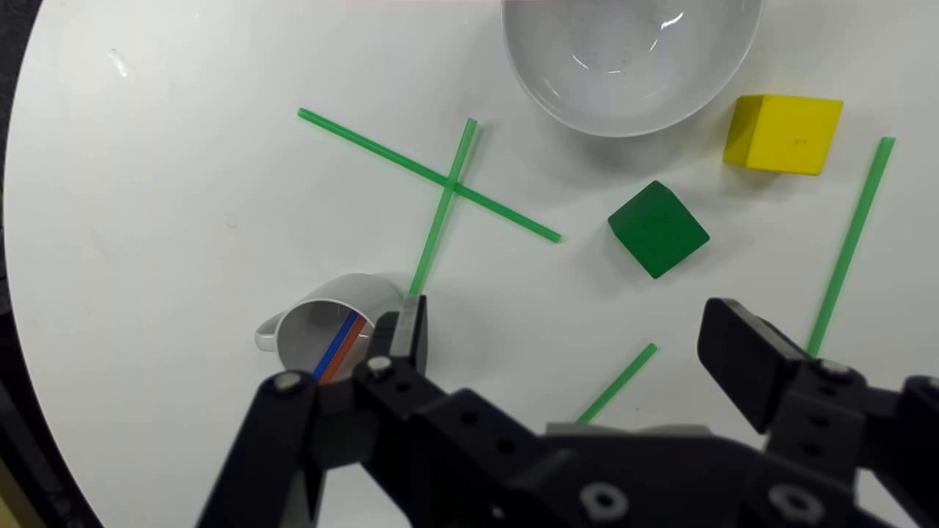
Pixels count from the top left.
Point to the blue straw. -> (337, 343)
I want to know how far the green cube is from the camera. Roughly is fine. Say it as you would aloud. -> fifteen inches
